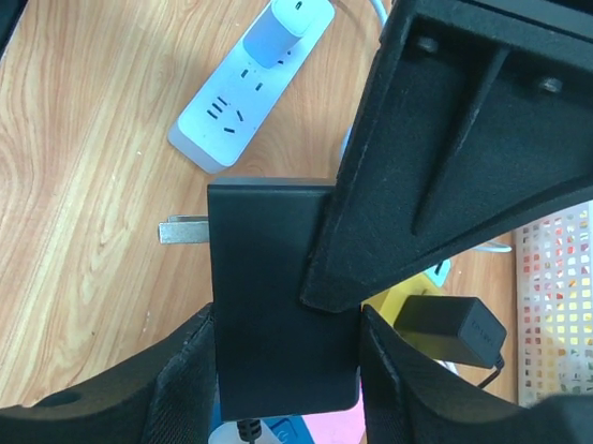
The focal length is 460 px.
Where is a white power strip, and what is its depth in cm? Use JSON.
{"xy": [228, 106], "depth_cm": 29.9}
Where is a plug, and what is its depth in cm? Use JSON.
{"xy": [271, 236], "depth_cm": 12.7}
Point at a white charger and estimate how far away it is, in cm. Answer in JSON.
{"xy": [287, 21], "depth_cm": 28.2}
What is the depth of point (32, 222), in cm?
25.2
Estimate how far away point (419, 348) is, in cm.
26.9
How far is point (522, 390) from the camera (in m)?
0.460
